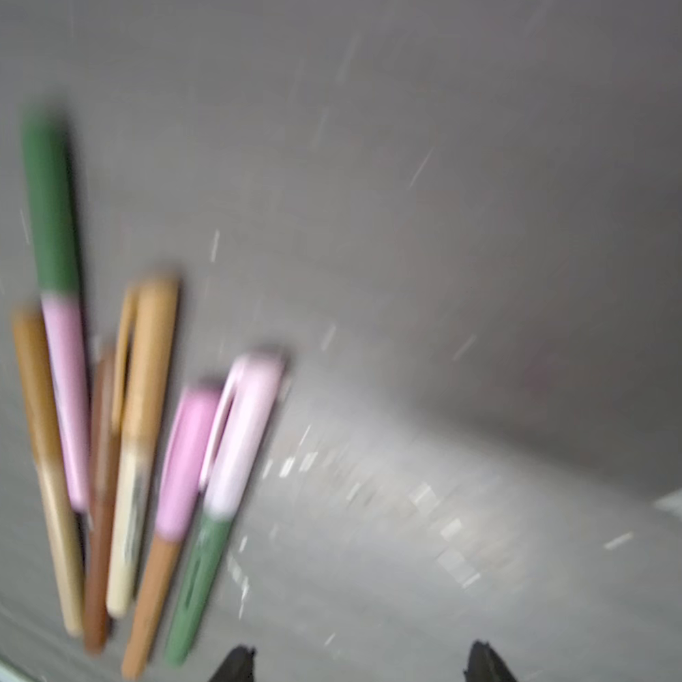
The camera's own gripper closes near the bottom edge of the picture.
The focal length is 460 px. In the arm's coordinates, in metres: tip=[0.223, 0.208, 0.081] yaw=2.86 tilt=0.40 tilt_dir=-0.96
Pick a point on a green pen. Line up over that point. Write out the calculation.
Green pen: at (255, 376)
Where the gripper would land: (425, 518)
Offset right in the image ~ -0.056 m
Offset up in the image ~ 0.046 m
Image right, in the arm's axes = (cos(yaw), sin(yaw)) = (cos(2.86), sin(2.86)) = (-0.961, 0.278)
Image up, in the arm's axes = (-sin(yaw), cos(yaw)) = (-0.278, -0.961)
Move = offset right * image right + offset up * image up = -0.056 * (-0.961, 0.278) + 0.046 * (-0.278, -0.961) = (0.041, -0.060) m
New position = tip + move = (0.223, 0.208) + (0.041, -0.060) = (0.264, 0.148) m
Distance to move = sqrt(0.041**2 + (-0.060)**2) = 0.073 m
Lined up before the move (within 0.02 m)? 0.073 >= 0.02, so no
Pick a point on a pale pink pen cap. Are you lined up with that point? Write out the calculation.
Pale pink pen cap: at (196, 410)
Where the gripper would land: (425, 518)
Offset right in the image ~ -0.079 m
Offset up in the image ~ 0.033 m
Image right, in the arm's axes = (cos(yaw), sin(yaw)) = (cos(2.86), sin(2.86)) = (-0.961, 0.278)
Image up, in the arm's axes = (-sin(yaw), cos(yaw)) = (-0.278, -0.961)
Move = offset right * image right + offset up * image up = -0.079 * (-0.961, 0.278) + 0.033 * (-0.278, -0.961) = (0.067, -0.054) m
New position = tip + move = (0.223, 0.208) + (0.067, -0.054) = (0.290, 0.154) m
Distance to move = sqrt(0.067**2 + (-0.054)**2) = 0.086 m
Lined up (within 0.02 m)? 0.086 >= 0.02, so no
